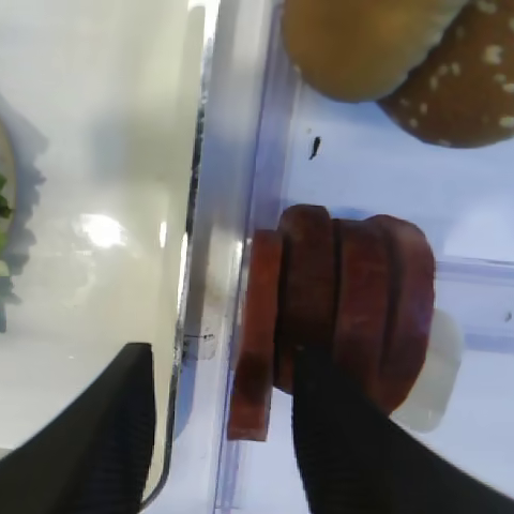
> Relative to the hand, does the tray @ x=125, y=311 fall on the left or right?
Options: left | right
left
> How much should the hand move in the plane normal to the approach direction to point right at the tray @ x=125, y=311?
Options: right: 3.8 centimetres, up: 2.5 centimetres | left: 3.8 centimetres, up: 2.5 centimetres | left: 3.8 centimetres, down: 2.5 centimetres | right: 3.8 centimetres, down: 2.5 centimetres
left: 3.8 centimetres, down: 2.5 centimetres
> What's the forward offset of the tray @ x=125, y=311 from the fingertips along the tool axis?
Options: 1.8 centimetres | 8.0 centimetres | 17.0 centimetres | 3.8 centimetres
8.0 centimetres
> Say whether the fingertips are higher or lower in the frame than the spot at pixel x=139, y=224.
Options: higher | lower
lower
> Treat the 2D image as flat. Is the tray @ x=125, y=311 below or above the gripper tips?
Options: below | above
above
